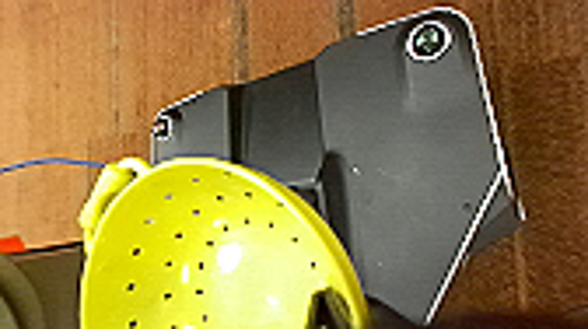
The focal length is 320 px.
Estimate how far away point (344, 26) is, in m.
0.785
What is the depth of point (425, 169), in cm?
41.6
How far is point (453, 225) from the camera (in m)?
0.390
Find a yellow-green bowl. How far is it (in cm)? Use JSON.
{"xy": [211, 250], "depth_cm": 16.0}
